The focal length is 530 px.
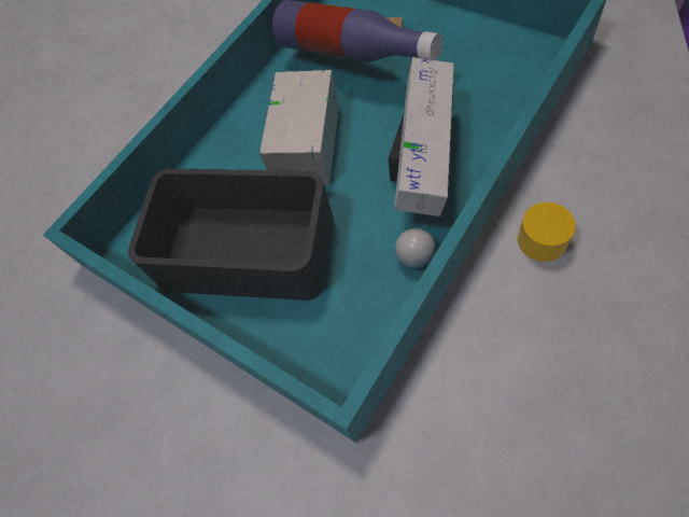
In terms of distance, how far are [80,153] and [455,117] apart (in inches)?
20.23

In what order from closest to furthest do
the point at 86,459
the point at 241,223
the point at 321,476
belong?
the point at 321,476, the point at 86,459, the point at 241,223

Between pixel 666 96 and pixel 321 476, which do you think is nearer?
pixel 321 476

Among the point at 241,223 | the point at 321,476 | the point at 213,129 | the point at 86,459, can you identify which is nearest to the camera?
the point at 321,476

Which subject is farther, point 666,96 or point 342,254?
point 666,96

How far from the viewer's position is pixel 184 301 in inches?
23.90

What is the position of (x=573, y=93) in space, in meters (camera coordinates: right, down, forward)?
(0.289, -0.209, 0.673)

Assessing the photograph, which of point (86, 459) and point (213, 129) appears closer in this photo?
point (86, 459)

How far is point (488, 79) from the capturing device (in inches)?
27.52

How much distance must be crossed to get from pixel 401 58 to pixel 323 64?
0.109m

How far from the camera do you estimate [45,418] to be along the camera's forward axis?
0.568 metres

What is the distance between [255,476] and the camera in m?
0.512

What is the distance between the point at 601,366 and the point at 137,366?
18.89 inches

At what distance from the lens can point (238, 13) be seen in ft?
2.732

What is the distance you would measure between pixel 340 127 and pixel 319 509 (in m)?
0.451

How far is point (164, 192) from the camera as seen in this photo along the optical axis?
24.17 inches

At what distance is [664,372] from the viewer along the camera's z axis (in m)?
0.506

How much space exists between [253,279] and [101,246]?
0.227 meters

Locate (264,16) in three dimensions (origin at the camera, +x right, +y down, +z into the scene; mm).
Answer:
(-108, -327, 720)

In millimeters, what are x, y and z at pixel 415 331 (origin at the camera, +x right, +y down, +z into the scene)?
(69, 71, 521)

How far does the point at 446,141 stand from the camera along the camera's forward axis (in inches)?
22.16

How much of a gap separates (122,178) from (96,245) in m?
0.087

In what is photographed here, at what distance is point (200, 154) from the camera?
0.705 metres
